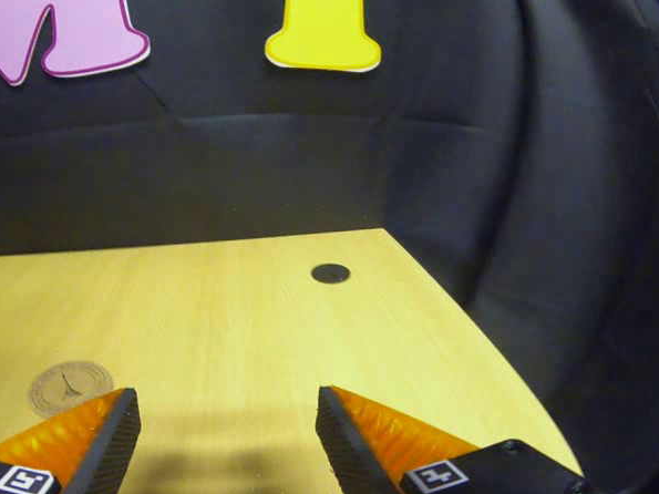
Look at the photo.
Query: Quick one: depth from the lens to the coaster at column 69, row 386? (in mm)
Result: around 243 millimetres
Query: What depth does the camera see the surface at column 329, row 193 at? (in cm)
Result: around 55.6 centimetres
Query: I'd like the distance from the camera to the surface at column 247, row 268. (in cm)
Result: around 47.9 centimetres
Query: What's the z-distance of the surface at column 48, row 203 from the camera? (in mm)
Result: around 427 millimetres
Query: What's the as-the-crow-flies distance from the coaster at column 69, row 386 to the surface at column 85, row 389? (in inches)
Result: around 0.8 inches
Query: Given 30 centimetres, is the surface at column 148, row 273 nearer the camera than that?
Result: nope
